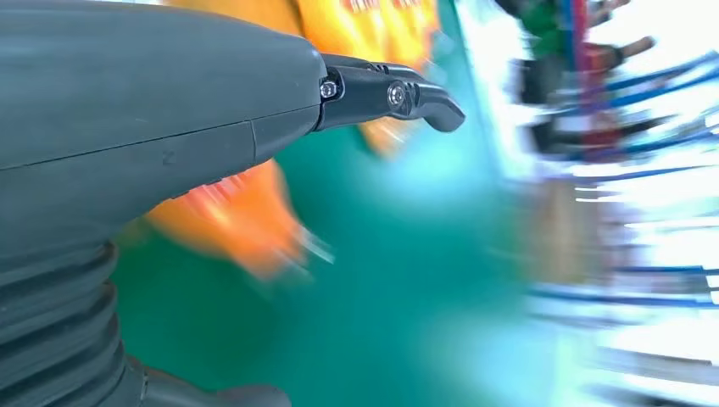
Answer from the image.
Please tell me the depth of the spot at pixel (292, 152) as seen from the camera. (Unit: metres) 0.348 m
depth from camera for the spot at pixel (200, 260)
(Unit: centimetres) 26.6 cm
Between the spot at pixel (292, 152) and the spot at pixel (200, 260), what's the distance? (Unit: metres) 0.133 m
